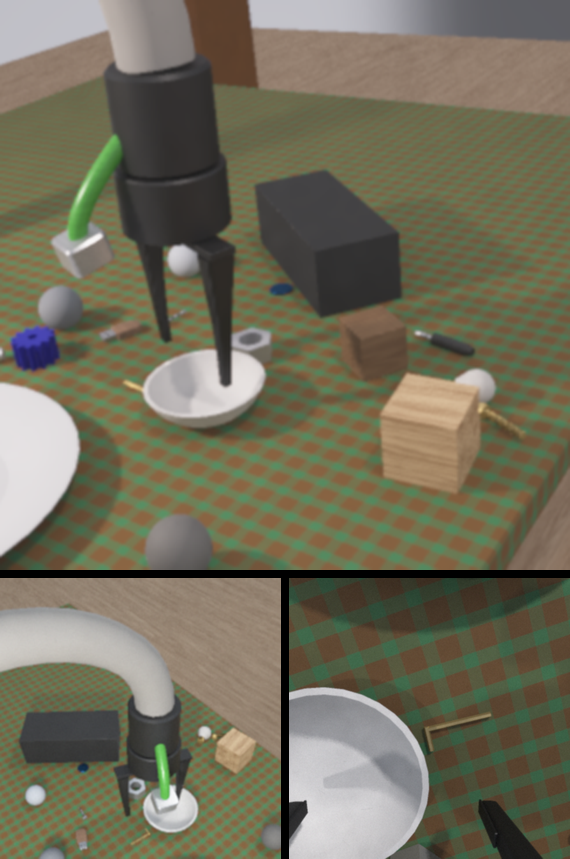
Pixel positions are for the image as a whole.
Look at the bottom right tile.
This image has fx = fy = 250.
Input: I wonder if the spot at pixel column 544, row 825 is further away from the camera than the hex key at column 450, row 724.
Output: Yes.
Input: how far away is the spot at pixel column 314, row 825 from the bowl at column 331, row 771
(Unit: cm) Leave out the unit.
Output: 3.1
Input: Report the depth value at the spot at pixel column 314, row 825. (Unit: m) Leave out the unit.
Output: 0.132
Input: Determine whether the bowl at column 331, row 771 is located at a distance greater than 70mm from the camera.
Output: Yes.
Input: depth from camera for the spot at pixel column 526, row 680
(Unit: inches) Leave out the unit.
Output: 5.4
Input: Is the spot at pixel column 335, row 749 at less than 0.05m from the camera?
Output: No.
